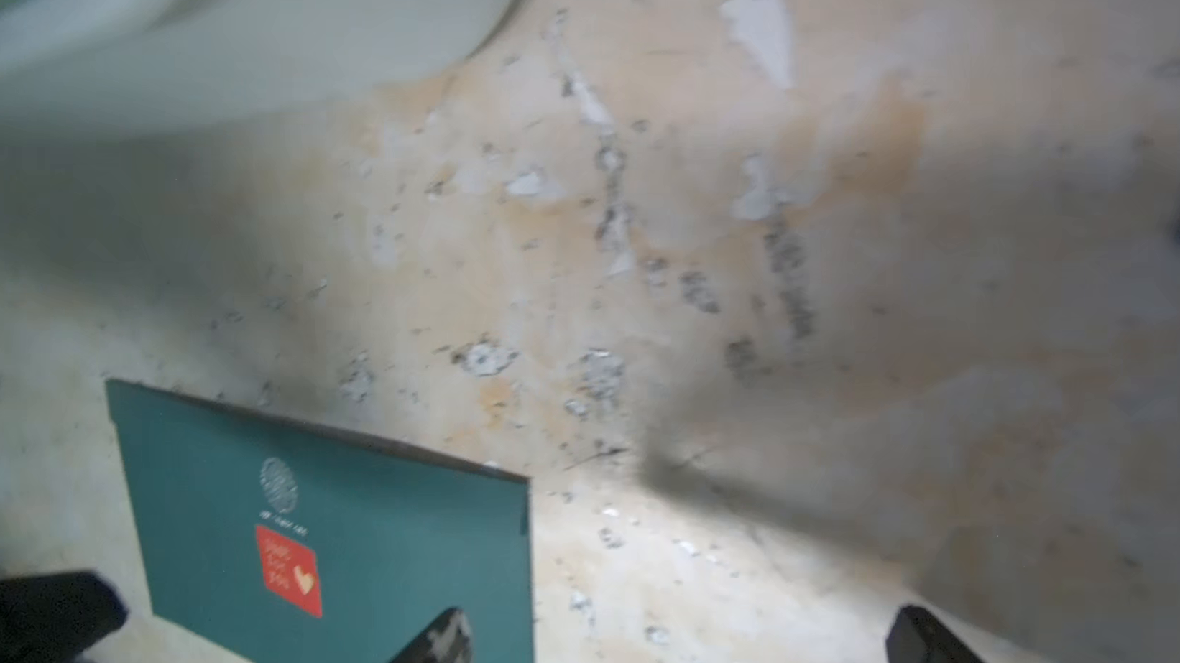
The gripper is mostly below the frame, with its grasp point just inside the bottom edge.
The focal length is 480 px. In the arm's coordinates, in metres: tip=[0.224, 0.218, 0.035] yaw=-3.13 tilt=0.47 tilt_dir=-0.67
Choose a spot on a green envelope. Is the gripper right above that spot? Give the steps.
Green envelope: at (333, 536)
Spot straight below the gripper: (708, 557)
Error right in the image ≈ -0.139 m
Error up in the image ≈ -0.022 m (measured parallel to the ground, though from here the point appears above the landing spot)
Image right, in the arm's axes = (cos(yaw), sin(yaw)) = (cos(-3.13), sin(-3.13)) = (-1.000, -0.012)
Image up, in the arm's axes = (-sin(yaw), cos(yaw)) = (0.012, -1.000)
Move = error right × image right + error up × image up = -0.139 × (-1.000, -0.012) + (-0.022) × (0.012, -1.000) = (0.139, 0.024) m
New position = tip + move = (0.224, 0.218) + (0.139, 0.024) = (0.363, 0.242) m
Length of the move = √(0.139² + 0.024²) = 0.141 m
Lined up (within 0.02 m)? 0.141 ≥ 0.02, so no
